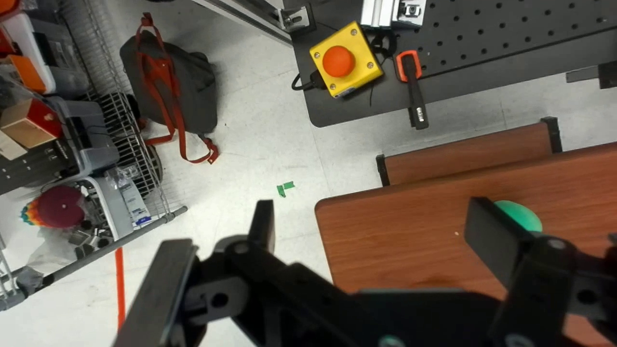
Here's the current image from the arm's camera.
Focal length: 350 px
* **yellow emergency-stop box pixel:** <346, 60>
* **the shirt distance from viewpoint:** Not in this picture
